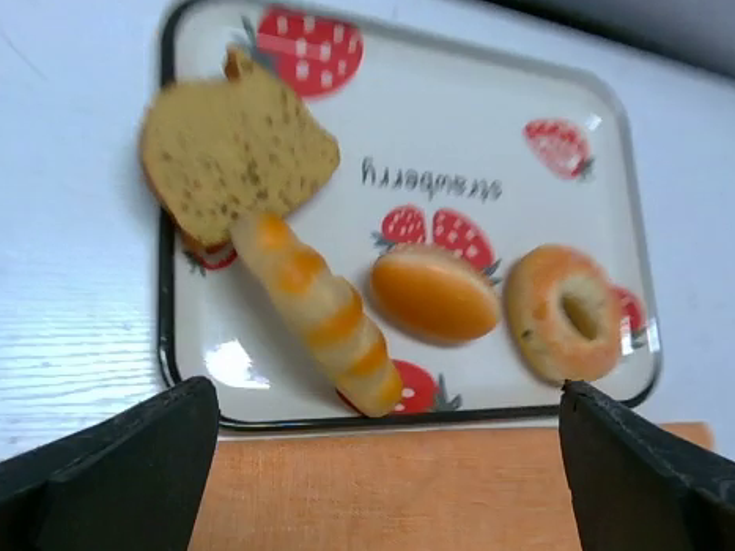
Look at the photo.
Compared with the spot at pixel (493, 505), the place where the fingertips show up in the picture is higher.
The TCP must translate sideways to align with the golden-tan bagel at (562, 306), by 10.9 cm right.
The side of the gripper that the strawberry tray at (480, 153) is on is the right.
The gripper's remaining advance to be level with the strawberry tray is 29.9 cm.
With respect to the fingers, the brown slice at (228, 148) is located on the left.
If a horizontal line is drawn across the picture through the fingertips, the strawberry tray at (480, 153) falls above it.
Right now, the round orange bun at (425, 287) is 21.3 cm from the gripper tips.
